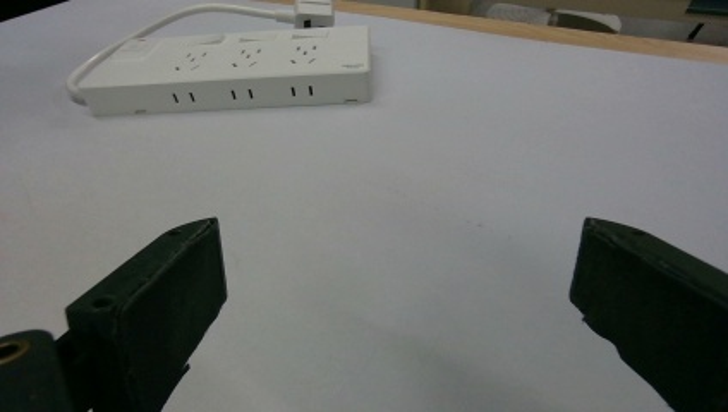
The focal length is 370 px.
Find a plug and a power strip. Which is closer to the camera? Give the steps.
Plug: at (309, 19), depth ≈ 33.5 cm
Power strip: at (284, 67), depth ≈ 26.6 cm
Comparison: 26.6 < 33.5
Closer: power strip
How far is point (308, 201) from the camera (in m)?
0.20
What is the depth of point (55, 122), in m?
0.28
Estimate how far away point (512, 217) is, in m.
0.19
